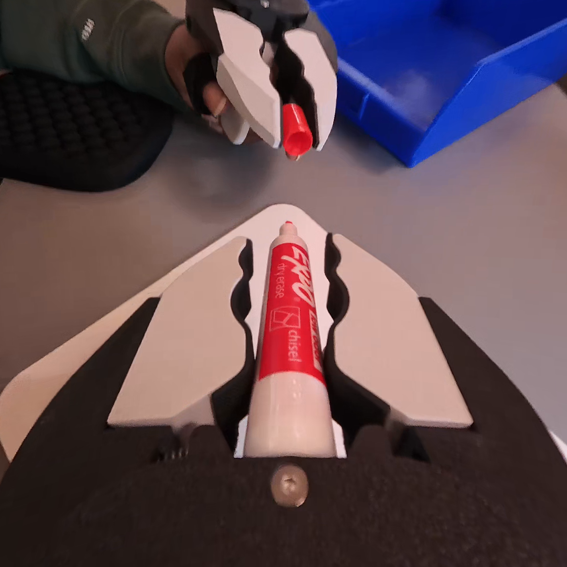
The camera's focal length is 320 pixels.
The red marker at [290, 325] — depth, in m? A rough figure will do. Roughly 0.08 meters.
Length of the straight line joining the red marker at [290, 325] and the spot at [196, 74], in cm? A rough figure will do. They're about 18 centimeters apart.
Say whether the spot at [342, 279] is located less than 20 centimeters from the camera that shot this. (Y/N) Y
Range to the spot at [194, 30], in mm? It's 171 millimeters away.
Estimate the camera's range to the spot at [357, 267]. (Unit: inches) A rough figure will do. The depth is 4 inches.
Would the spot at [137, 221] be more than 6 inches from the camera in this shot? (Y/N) Y
